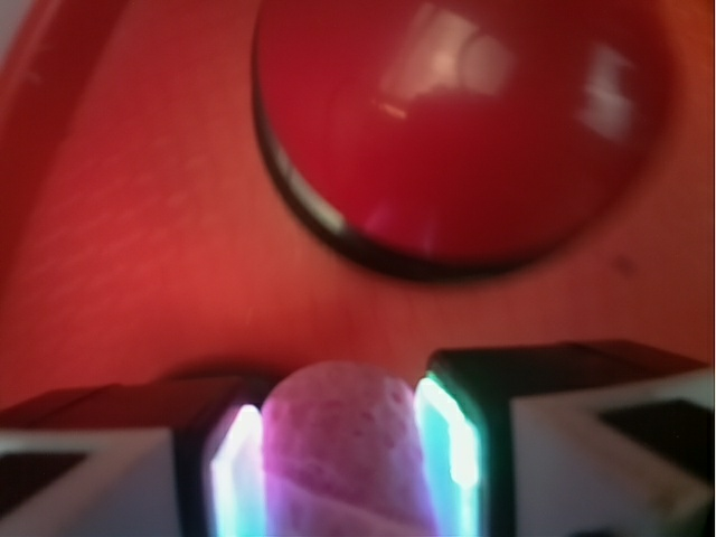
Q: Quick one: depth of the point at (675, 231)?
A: 0.087 m.
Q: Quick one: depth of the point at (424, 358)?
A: 0.099 m.
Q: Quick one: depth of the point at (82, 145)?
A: 0.102 m.
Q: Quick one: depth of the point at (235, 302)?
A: 0.103 m.
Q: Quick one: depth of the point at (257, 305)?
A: 0.102 m.
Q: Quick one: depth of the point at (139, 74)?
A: 0.097 m.
